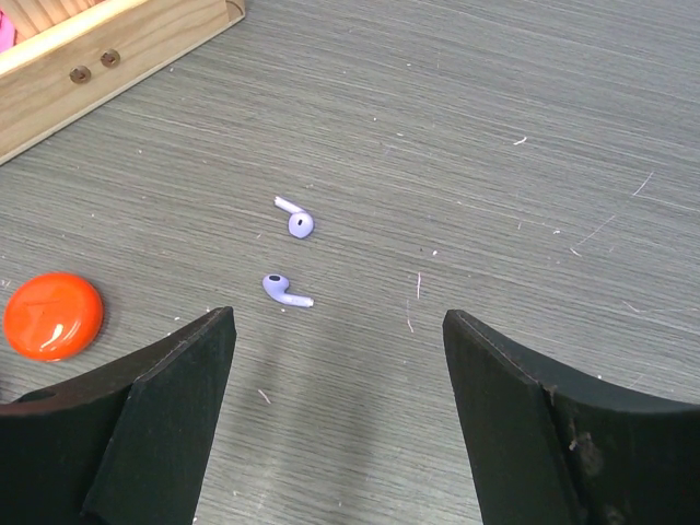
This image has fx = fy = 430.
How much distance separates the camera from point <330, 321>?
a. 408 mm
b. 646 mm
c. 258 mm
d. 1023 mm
c

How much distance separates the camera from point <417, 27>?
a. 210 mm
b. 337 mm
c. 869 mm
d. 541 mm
b

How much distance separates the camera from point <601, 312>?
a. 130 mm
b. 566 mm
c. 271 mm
c

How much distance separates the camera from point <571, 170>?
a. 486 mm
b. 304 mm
b

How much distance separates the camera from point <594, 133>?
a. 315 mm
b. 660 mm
a

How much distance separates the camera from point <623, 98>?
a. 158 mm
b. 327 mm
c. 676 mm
b

